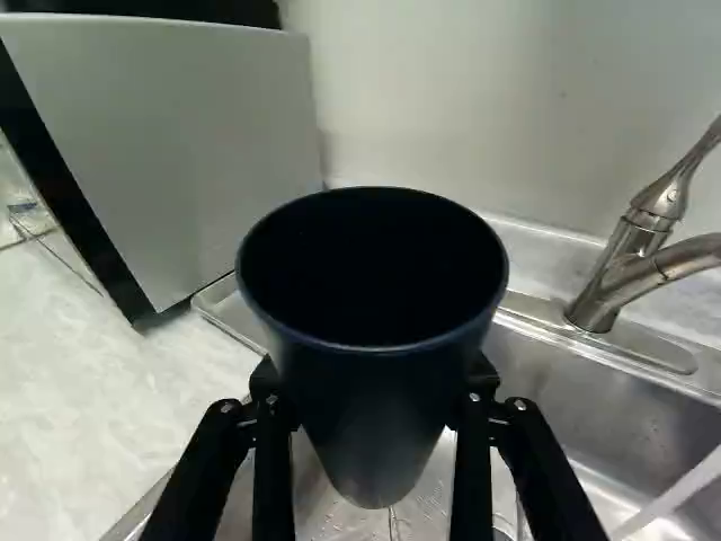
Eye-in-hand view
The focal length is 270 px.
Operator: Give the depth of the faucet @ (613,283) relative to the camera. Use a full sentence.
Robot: The z-distance from the camera to the faucet @ (613,283) is 29.1 centimeters.
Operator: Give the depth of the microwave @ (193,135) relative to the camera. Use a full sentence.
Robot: The microwave @ (193,135) appears at a camera distance of 27.9 centimeters.
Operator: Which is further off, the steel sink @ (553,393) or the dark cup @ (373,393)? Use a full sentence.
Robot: Comparing the steel sink @ (553,393) with the dark cup @ (373,393), the object at greater depth is the steel sink.
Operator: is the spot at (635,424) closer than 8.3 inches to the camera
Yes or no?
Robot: No
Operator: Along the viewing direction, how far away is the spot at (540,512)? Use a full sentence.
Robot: From the viewpoint of this photo, the spot at (540,512) is 8.9 centimeters away.
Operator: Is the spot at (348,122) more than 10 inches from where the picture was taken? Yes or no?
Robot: Yes
